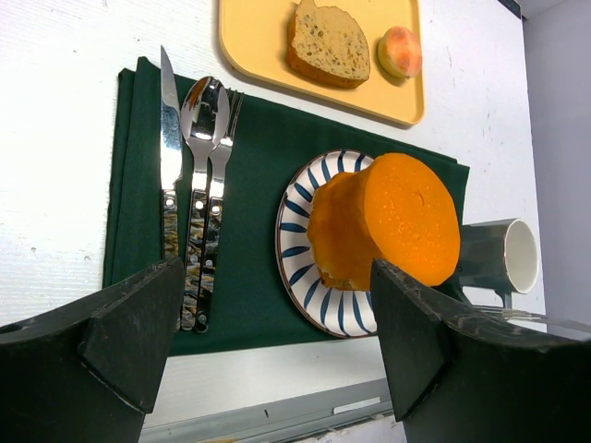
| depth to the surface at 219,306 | 32 cm |
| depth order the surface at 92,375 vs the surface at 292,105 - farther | The surface at 292,105 |
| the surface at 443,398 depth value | 8 cm |
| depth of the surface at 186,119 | 30 cm |
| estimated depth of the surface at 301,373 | 37 cm |
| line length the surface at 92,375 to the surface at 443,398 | 8 cm |
